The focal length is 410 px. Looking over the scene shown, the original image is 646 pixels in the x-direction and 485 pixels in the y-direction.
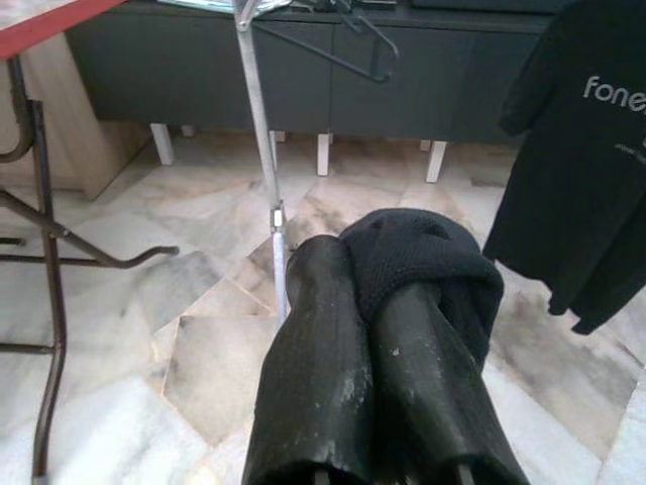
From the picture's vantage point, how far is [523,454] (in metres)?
0.792

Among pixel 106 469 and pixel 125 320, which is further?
pixel 125 320

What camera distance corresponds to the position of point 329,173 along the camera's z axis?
5.031 ft

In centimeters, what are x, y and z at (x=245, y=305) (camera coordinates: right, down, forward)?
(-18.9, 14.8, 103.4)

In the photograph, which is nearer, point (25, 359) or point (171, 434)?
point (171, 434)

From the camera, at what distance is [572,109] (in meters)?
0.661

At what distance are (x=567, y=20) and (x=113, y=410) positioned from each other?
3.489 feet

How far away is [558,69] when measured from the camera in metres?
0.648

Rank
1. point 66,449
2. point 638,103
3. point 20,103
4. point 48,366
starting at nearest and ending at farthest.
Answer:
1. point 638,103
2. point 20,103
3. point 66,449
4. point 48,366

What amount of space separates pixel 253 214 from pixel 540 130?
859mm

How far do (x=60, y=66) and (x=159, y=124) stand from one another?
31.7 cm

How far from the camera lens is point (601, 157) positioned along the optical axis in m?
0.661

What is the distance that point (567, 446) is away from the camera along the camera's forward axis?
80.6 centimetres

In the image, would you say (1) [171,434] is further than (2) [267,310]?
No

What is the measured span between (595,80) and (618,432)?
69.7 centimetres

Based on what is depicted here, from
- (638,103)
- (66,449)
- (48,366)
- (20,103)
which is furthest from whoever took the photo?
(48,366)

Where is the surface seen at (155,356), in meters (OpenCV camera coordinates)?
(-0.370, 0.245, 0.918)

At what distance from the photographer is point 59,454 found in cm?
76.1

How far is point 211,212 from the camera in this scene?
1318 mm

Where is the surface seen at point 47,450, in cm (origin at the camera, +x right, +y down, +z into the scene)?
(-48.4, 36.0, 72.5)

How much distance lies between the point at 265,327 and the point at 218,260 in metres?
0.277

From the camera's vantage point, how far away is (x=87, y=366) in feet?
2.932

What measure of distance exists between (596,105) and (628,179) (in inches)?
5.06
